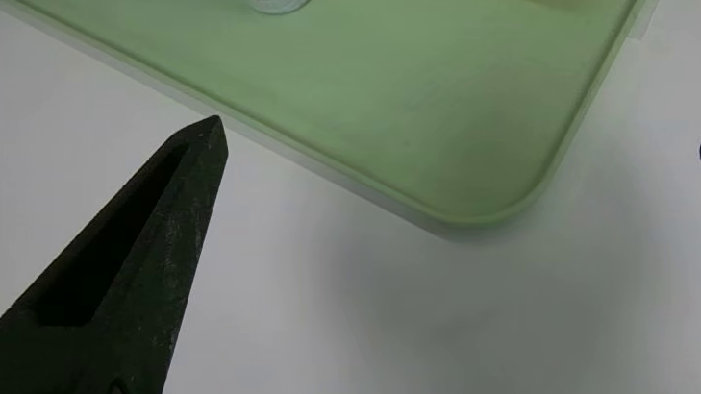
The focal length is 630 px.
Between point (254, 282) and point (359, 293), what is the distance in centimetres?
4.5

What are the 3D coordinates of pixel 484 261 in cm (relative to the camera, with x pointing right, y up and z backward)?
(5.1, -2.5, -23.6)

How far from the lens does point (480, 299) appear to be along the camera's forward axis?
23.2 centimetres

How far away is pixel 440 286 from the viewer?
0.780 feet

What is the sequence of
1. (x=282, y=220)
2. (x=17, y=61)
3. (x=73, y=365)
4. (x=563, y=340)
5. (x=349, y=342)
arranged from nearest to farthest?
1. (x=73, y=365)
2. (x=563, y=340)
3. (x=349, y=342)
4. (x=282, y=220)
5. (x=17, y=61)

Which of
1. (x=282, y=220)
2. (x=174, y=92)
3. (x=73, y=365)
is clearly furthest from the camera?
(x=174, y=92)

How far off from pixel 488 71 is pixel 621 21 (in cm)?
5.9

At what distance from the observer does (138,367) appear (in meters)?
0.083

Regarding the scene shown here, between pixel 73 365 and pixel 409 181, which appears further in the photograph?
pixel 409 181

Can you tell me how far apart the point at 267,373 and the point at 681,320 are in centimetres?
15.3

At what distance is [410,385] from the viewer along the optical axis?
230 millimetres

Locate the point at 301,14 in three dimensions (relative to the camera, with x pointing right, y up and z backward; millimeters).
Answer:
(-23, 87, -297)

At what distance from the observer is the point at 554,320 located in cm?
22.2

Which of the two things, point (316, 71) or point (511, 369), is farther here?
point (316, 71)

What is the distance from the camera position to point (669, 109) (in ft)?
0.765

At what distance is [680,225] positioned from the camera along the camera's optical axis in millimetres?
218

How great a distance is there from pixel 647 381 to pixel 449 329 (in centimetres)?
7.0

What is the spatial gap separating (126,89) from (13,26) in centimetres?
9.3

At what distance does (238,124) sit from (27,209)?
0.110m

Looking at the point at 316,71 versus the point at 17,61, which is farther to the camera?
the point at 17,61

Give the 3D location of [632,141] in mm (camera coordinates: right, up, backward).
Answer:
(110, 21, -233)

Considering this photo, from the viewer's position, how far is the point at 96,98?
0.318m

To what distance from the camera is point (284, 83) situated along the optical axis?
286 mm
